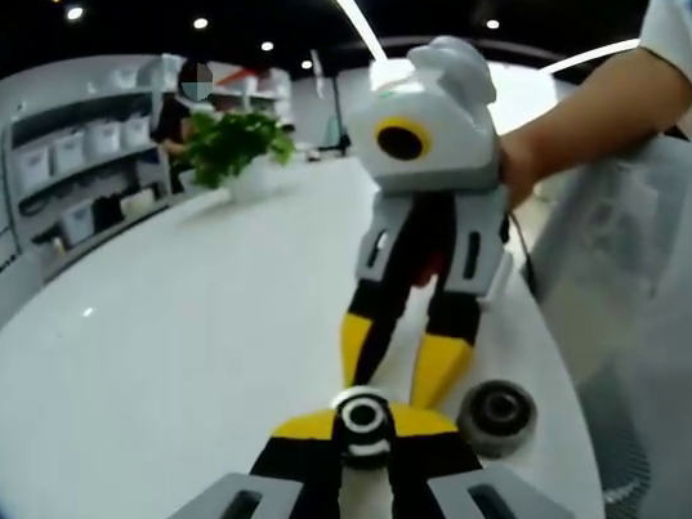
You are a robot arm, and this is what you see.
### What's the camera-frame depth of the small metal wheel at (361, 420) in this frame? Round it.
It's roughly 12 cm from the lens.

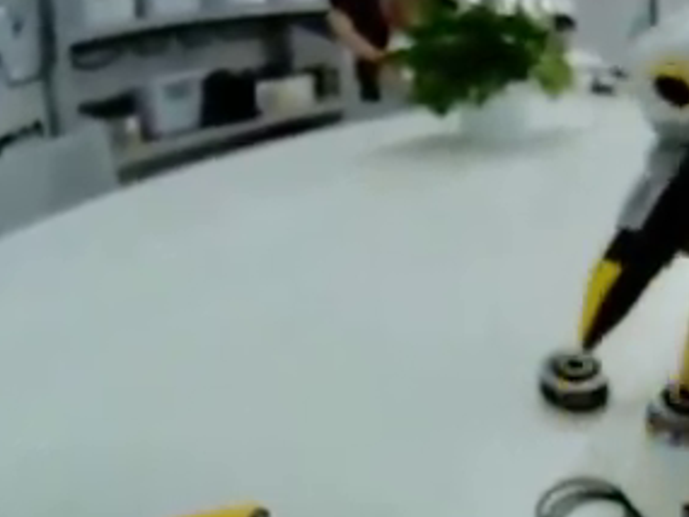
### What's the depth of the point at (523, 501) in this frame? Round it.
It's roughly 21 cm from the lens.

